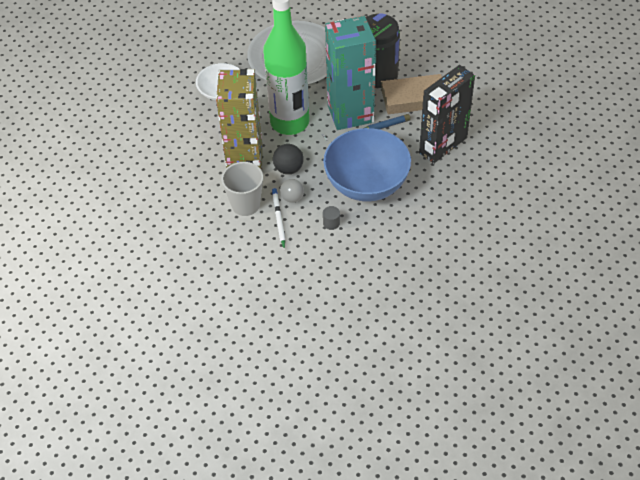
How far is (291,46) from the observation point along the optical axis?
1.82 meters

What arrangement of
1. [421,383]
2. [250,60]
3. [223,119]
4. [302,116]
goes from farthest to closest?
[250,60]
[302,116]
[223,119]
[421,383]

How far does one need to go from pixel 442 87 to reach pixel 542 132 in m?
0.27

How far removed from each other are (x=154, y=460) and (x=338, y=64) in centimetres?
75.4

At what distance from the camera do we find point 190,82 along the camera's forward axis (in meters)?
2.07

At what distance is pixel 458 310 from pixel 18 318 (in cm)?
73.6

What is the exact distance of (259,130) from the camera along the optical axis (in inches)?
74.41

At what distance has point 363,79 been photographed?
189.1 cm

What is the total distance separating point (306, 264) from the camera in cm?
179.5

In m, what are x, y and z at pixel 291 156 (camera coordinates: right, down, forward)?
(-0.051, -0.151, 1.876)

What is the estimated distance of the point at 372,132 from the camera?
6.238 feet

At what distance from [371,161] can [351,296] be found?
29.6cm

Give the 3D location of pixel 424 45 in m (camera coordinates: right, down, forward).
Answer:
(0.213, -0.396, 2.116)

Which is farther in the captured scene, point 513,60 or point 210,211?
point 513,60

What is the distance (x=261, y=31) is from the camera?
6.992 feet

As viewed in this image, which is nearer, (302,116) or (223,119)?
(223,119)

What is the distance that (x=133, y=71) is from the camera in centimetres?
209.2
